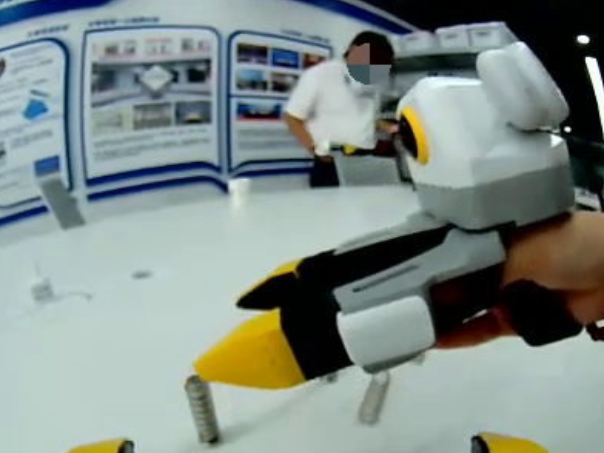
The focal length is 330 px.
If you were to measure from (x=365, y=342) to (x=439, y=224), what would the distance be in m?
0.077

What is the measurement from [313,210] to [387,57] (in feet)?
3.337

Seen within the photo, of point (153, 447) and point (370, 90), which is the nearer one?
point (153, 447)

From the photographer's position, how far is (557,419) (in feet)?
0.574

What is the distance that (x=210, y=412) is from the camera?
17.6 centimetres

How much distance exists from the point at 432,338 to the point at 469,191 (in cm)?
5.2

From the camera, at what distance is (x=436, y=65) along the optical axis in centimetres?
244.2

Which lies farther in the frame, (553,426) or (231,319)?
(231,319)

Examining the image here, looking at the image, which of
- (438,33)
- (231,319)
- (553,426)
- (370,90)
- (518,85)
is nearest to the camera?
(518,85)

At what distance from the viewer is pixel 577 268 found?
0.100m

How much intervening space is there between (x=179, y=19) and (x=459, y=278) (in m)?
2.473

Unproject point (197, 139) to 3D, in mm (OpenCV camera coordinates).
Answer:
(-717, -633, 2171)

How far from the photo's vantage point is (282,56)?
93.94 inches

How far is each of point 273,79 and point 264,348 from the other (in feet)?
8.504

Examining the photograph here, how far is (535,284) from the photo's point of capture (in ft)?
0.397

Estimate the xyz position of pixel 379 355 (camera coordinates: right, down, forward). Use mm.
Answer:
(26, 42, 101)

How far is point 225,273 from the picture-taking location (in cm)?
48.5

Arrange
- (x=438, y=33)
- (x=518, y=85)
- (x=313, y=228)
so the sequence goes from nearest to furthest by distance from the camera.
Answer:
1. (x=518, y=85)
2. (x=313, y=228)
3. (x=438, y=33)

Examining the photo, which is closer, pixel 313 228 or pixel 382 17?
pixel 313 228

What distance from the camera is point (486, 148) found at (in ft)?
0.335

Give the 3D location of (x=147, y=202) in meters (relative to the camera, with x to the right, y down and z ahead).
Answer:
(-1.041, -0.196, 2.047)

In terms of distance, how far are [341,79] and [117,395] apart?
1.627 meters

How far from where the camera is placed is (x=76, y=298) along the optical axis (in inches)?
15.44
